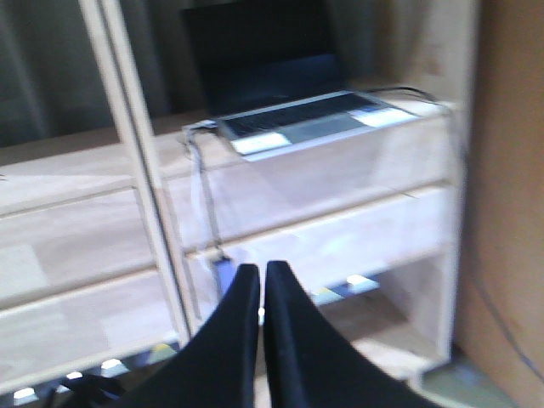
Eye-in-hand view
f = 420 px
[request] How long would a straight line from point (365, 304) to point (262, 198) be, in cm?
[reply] Roughly 56.7 cm
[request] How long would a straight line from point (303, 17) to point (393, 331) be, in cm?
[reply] Roughly 76.7 cm
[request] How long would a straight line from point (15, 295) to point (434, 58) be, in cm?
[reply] Roughly 84.6 cm
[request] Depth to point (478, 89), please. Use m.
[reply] Roughly 0.897 m
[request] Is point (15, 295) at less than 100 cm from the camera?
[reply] Yes
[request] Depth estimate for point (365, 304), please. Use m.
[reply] Roughly 1.129 m
